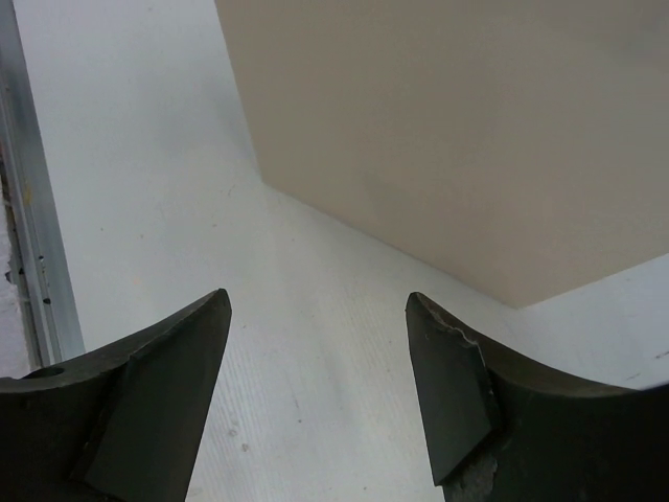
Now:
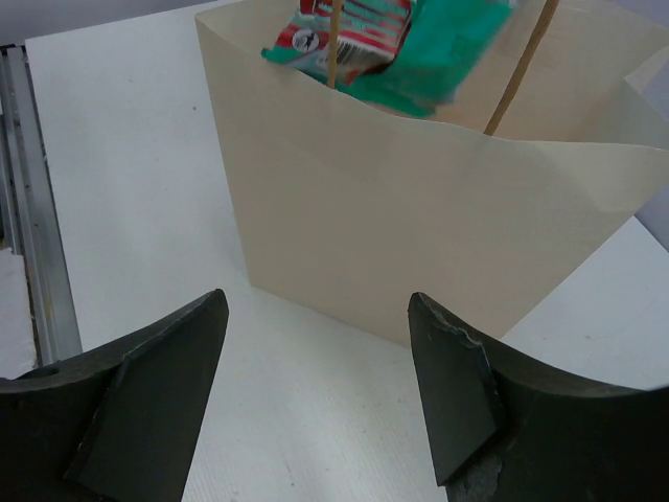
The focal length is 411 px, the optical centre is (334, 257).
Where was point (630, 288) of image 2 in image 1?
out of view
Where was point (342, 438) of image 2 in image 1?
[361, 376]
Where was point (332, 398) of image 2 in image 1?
[354, 329]
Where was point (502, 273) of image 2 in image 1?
[643, 203]
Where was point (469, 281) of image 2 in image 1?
[577, 210]
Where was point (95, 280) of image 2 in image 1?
[78, 164]
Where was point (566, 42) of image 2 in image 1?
out of view
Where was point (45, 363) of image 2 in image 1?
[24, 258]
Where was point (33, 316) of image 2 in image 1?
[9, 202]
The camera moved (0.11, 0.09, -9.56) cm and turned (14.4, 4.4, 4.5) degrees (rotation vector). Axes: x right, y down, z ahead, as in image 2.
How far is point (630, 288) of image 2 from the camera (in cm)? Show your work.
Same point in image 1: out of view, so can't triangulate
Depth ≈ 50.2 cm
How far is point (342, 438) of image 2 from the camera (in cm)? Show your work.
Same point in image 1: (361, 376)
Lens distortion: small
With the camera's turn undone = (361, 376) rotated by (-14.4, -4.4, -4.5) degrees = (345, 497)
Shift in y = 497 - 438 = 59 px
Pixels from centre = 497 - 257 = 240 px
Depth = (focal length × move down - pixels from centre × move ahead) / shift = (411 × 0.09 - 240 × (-9.56)) / 59 = (36.99 - (-2294.4)) / 59 = 2331.39 / 59 = 39.5 cm
